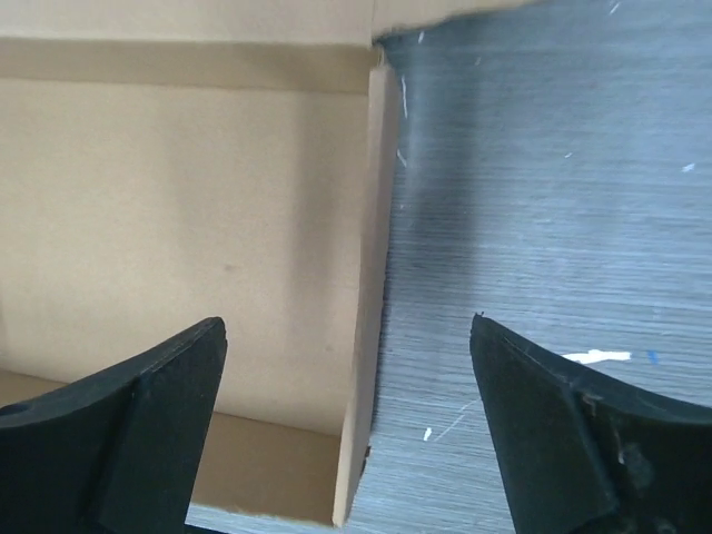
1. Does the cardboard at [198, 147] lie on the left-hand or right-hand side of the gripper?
left
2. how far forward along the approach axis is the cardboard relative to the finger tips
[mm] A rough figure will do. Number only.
106
